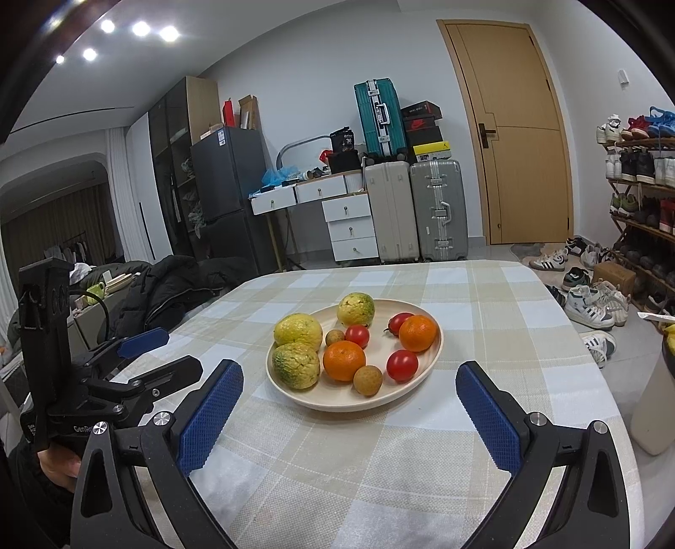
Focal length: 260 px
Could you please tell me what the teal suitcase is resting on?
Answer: The teal suitcase is on top of the upright suitcases by the wall.
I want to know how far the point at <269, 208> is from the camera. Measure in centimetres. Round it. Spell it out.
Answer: one hundred ninety-three centimetres
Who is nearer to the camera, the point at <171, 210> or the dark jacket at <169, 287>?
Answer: the dark jacket at <169, 287>
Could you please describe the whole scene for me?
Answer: A round plate of fruit and tomatoes sits on a table with a checked cloth, with black gripper jaws with blue pads in the foreground. Behind the table there are suitcases, a white set of drawers, a dark fridge and a closed wooden door. Shoes fill a rack on the right and are scattered on the floor nearby.
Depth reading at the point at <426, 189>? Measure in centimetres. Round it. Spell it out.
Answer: one hundred fifty-five centimetres
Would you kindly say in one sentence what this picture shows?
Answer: The picture shows a room seen from behind a gripper's jaws, with a plate of colourful produce on a cloth-covered table and luggage, furniture and shoes around it.
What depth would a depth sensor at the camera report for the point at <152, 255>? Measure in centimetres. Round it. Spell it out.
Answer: two hundred seventy-one centimetres
